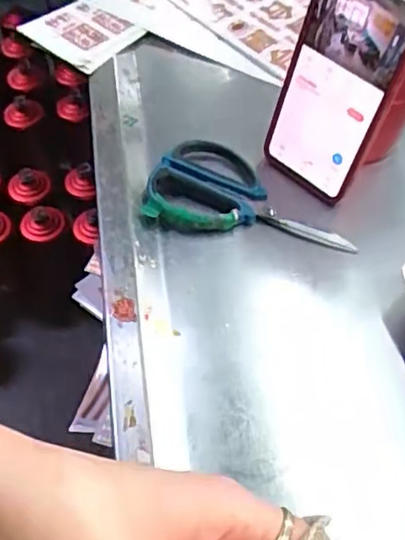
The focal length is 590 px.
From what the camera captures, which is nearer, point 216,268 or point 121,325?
point 121,325

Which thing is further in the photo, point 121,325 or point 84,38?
point 84,38

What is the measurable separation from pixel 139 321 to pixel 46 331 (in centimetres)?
77.0

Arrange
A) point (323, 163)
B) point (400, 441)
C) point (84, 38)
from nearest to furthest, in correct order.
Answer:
point (400, 441), point (323, 163), point (84, 38)

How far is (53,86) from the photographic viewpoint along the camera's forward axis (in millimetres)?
1234

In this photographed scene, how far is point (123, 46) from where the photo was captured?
592 mm

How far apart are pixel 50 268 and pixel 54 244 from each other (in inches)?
1.94

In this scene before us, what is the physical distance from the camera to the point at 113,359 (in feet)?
1.252

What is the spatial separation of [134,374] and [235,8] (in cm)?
44.2

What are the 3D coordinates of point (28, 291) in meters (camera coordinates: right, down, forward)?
(-0.328, 0.044, 1.111)

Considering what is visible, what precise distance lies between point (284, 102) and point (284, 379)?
0.225 metres

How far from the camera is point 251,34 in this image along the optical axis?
62.8cm

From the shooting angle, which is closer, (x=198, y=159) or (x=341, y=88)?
(x=341, y=88)

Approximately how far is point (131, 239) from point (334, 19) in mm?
206

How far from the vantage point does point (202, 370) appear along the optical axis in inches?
15.07

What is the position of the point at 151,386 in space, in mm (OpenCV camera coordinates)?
(-33, 77, 376)

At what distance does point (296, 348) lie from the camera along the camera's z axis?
39.9 centimetres

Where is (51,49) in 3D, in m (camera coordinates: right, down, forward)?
(-0.136, -0.196, 0.566)

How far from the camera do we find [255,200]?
473mm

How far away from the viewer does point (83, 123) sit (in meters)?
1.192

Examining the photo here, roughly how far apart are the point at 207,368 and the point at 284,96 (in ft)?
0.752

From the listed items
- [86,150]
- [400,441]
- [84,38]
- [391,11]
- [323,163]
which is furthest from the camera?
[86,150]

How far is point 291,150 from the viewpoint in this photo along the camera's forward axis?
0.493 meters
